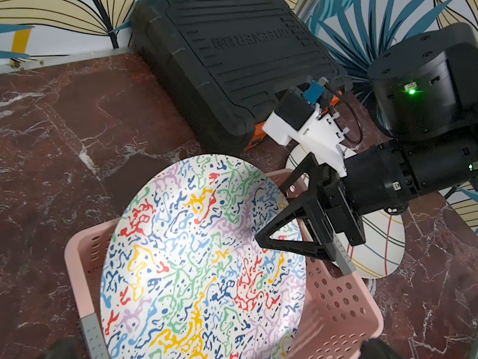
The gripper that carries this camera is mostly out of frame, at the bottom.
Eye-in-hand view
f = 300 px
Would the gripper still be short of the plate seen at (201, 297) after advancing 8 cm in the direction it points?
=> yes
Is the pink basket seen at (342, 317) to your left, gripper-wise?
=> no
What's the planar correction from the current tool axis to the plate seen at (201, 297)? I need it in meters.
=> 0.016 m to the left and 0.151 m down
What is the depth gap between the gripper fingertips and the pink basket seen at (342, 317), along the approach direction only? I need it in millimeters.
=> 199 mm
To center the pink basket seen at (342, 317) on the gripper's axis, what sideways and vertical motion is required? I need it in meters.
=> 0.158 m to the right and 0.222 m down
